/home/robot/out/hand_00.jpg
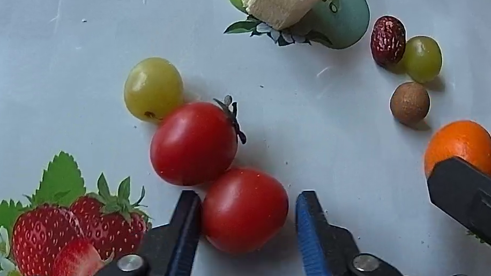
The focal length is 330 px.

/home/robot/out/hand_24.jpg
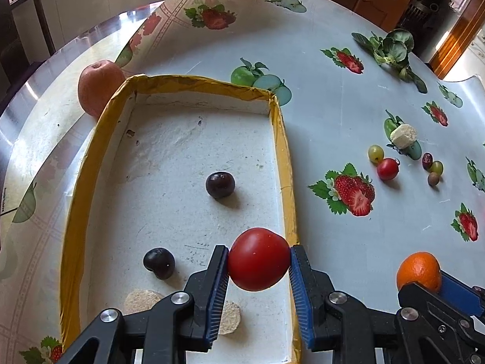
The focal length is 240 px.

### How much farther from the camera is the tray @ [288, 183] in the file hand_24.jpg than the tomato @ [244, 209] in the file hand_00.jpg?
5 inches

